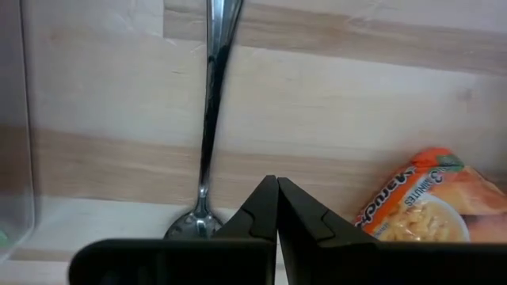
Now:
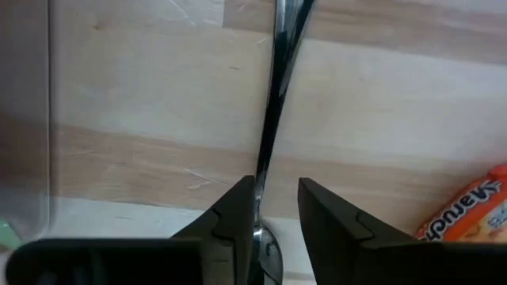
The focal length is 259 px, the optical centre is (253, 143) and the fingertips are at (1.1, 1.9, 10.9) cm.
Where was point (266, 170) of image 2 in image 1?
[209, 164]
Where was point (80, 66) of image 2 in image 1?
[41, 73]
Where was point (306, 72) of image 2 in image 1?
[239, 74]
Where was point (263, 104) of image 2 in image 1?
[203, 105]
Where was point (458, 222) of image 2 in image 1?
[384, 203]
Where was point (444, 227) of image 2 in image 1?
[374, 210]
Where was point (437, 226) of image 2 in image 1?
[369, 210]
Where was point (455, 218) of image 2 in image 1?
[382, 200]
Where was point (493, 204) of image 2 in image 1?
[409, 185]
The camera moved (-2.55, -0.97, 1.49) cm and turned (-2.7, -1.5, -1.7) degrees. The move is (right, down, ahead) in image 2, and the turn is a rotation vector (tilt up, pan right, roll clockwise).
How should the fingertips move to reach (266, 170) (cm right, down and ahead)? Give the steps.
Same point in image 1: (209, 164)
Lens distortion: small
Without the rotation = (209, 164) rotated by (2.7, 1.5, 1.7) degrees = (216, 150)
Parallax in x = 216 - 266 = -50 px
Pixels from centre = 216 - 253 = -37 px
Depth = (focal length × move right - pixels from centre × move ahead) / parallax = (259 × (-2.55) - (-37) × 1.49) / (-50) = (-660.45 - (-55.13)) / (-50) = -605.32 / (-50) = 12.1 cm
Right of the camera = (x - centre x) × depth / focal length = (266 - 253) × 12.1 / 259 = 0.6 cm
Down from the camera = (y - centre y) × depth / focal length = (170 - 143) × 12.1 / 259 = 1.3 cm
Offset = (right, down, depth) - fingertips = (0.6, 1.3, 12.1) - (1.1, 1.9, 10.9) = (-0.5, -0.6, 1.2) cm
Between the fingers? maybe
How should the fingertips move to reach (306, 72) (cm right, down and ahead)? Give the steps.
Same point in image 1: (239, 74)
Lens distortion: small
Without the rotation = (239, 74) rotated by (2.7, 1.5, 1.7) degrees = (248, 61)
Parallax in x = 248 - 306 = -58 px
Pixels from centre = 248 - 253 = -5 px
Depth = (focal length × move right - pixels from centre × move ahead) / parallax = (259 × (-2.55) - (-5) × 1.49) / (-58) = (-660.45 - (-7.45)) / (-58) = -653 / (-58) = 11.3 cm
Right of the camera = (x - centre x) × depth / focal length = (306 - 253) × 11.3 / 259 = 2.3 cm
Down from the camera = (y - centre y) × depth / focal length = (72 - 143) × 11.3 / 259 = -3.1 cm
Offset = (right, down, depth) - fingertips = (2.3, -3.1, 11.3) - (1.1, 1.9, 10.9) = (1.2, -5.0, 0.4) cm
Between the fingers? no
